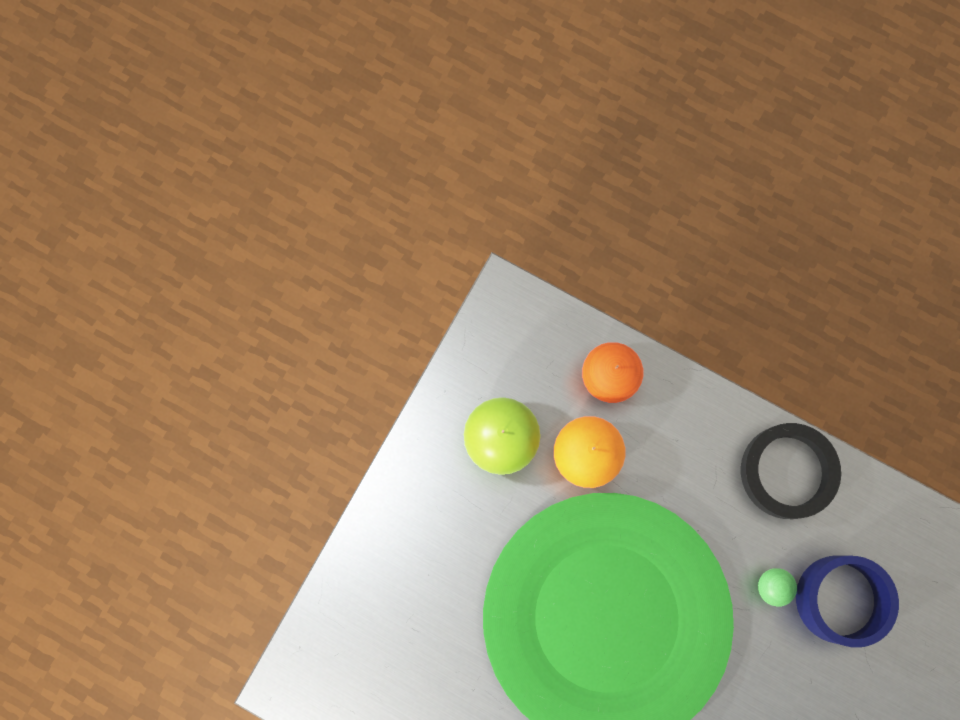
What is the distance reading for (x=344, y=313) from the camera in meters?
1.988

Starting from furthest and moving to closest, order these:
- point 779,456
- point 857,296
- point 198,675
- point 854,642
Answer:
point 857,296 > point 198,675 > point 779,456 > point 854,642

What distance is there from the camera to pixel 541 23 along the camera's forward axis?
2.089m

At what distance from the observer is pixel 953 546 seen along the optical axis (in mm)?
1188

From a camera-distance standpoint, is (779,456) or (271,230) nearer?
(779,456)

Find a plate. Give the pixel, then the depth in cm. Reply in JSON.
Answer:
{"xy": [608, 613], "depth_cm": 117.0}

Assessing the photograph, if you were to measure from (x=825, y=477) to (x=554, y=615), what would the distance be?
330 mm

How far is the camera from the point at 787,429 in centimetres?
118.5

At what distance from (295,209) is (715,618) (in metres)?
1.182

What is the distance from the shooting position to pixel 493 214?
79.62 inches

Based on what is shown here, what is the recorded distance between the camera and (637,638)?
1.166 m

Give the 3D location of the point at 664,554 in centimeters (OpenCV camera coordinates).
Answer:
(19.9, 20.9, 117.7)

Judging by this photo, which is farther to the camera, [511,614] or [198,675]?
[198,675]

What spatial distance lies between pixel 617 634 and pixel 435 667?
197 millimetres

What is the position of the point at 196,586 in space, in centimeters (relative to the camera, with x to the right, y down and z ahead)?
(-49.3, 39.4, 190.2)

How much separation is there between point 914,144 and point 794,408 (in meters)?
0.559

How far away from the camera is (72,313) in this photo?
198.5 cm

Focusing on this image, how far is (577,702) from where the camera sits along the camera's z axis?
114.9 cm

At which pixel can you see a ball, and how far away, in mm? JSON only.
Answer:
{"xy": [777, 587], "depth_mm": 1141}
